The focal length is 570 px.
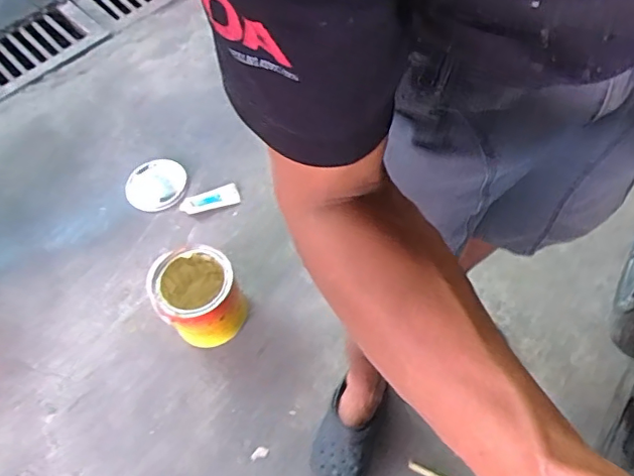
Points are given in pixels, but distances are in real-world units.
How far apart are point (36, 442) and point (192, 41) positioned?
123.9 centimetres

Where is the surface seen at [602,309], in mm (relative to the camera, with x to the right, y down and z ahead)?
(603, 150, 1198)

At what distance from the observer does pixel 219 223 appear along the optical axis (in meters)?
1.39

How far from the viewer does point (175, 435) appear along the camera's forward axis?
3.726ft

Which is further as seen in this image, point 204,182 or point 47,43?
point 47,43

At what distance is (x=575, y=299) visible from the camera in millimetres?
1227

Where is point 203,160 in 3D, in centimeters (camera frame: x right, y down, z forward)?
(-30.5, -20.7, 154.5)

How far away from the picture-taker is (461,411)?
0.29m

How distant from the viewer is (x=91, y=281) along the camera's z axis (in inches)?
52.49

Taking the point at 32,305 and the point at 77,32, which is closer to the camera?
the point at 32,305

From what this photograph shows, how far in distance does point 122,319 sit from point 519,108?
1.02 m

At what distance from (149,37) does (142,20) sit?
12.9 centimetres

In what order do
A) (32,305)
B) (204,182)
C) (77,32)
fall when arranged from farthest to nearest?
(77,32) → (204,182) → (32,305)

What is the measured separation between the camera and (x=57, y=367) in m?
1.23

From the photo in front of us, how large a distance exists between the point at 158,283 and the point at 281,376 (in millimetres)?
310

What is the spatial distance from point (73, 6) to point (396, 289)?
2.40 metres

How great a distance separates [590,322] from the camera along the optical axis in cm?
118.7

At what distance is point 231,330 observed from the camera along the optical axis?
3.954 ft

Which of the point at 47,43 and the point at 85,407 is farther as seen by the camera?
the point at 47,43

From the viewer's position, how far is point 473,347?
29.4cm

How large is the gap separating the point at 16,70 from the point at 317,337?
1666 mm

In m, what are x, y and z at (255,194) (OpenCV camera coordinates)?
(-0.153, -0.110, 1.436)

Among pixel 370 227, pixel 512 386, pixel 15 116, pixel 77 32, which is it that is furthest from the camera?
pixel 77 32
